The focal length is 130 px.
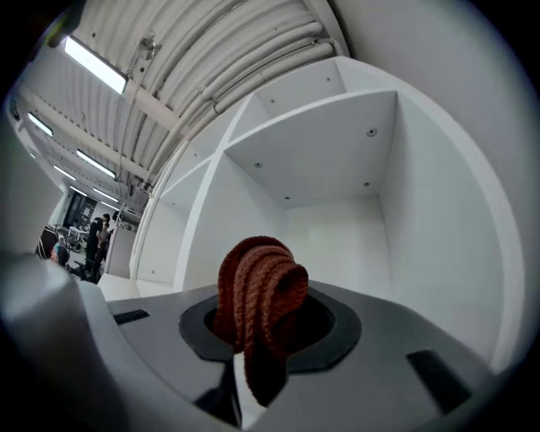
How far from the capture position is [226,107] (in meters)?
0.88

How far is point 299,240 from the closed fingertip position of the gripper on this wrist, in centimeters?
23.3

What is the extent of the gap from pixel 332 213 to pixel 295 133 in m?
0.22

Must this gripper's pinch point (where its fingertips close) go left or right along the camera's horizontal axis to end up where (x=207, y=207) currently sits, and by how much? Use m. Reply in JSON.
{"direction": "left", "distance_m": 0.082}

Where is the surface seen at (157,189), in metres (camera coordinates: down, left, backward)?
(-0.105, 0.488, -0.430)

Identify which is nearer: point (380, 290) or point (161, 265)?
point (380, 290)

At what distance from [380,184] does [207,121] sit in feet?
4.61

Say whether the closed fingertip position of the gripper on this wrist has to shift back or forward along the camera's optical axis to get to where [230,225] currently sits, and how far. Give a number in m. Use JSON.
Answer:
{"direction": "forward", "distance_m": 0.091}

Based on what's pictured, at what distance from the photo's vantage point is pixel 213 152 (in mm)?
589

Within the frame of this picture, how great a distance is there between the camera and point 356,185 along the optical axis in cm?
24.5

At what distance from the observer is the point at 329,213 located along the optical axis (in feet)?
1.03

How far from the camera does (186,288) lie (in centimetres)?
12.0

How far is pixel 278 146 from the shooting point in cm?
18.7

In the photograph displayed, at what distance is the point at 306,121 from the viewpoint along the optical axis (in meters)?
0.14

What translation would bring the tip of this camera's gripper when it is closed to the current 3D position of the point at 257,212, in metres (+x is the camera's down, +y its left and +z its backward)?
(-0.057, 0.022, -0.158)

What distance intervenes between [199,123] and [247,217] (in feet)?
4.47

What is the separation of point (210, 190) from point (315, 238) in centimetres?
25.7

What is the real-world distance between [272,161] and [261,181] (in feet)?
0.21

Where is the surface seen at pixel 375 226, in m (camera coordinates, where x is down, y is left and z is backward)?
(0.029, -0.235, -0.243)

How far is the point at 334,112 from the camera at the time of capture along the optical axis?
0.12 metres

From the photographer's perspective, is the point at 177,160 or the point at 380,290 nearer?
the point at 380,290

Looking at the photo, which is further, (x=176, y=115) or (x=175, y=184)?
(x=176, y=115)

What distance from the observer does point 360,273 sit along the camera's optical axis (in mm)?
224

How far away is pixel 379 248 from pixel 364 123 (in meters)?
0.24

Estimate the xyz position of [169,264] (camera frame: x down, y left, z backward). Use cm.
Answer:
(20.3, 41.3, -41.1)

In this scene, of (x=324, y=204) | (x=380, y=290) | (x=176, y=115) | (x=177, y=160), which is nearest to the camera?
(x=380, y=290)

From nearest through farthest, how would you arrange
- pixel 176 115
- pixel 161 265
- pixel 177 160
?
pixel 161 265, pixel 177 160, pixel 176 115
